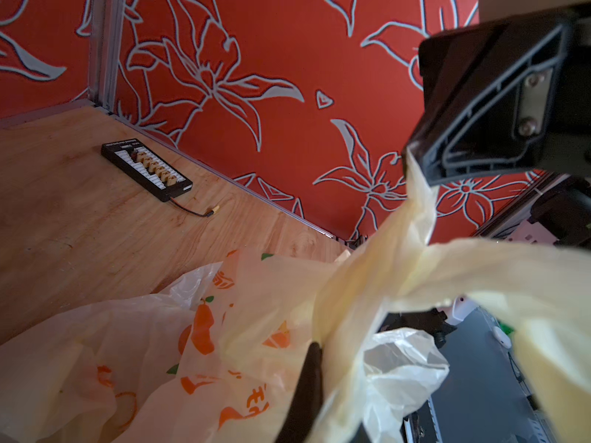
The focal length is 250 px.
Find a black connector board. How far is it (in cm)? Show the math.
Pixel: (133, 157)
Endpoints: (113, 142), (180, 194)
Apparent size = √((180 - 113)² + (194 - 142)²) = 85 px
True size ≈ 15.1 cm
Depth = focal length × true size / apparent size = 250 × 15.1 / 85 = 44.4 cm
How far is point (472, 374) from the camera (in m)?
0.591
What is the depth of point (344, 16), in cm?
48.5
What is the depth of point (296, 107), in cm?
58.0
